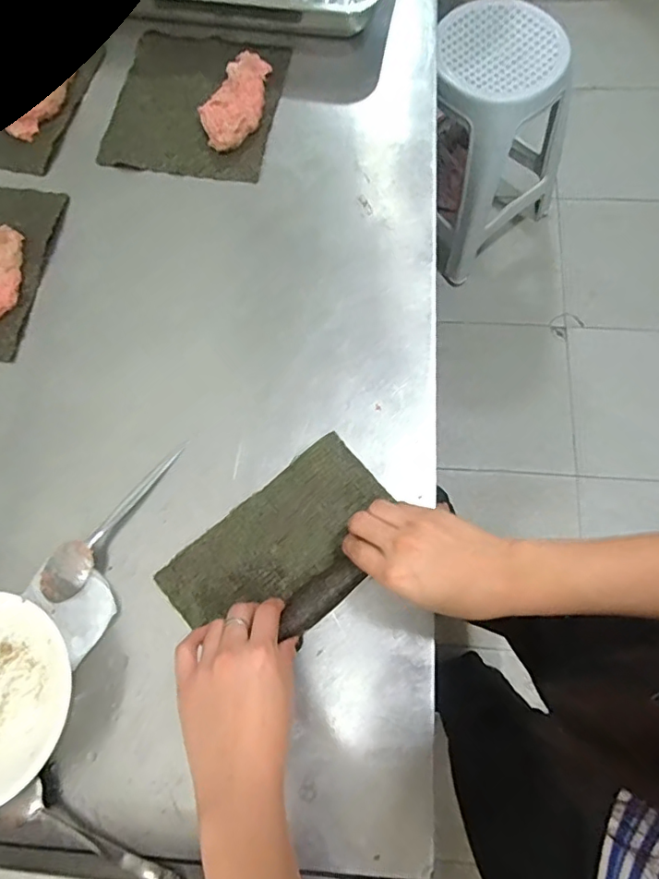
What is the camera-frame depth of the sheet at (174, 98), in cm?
58.6
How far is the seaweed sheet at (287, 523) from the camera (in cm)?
43.7
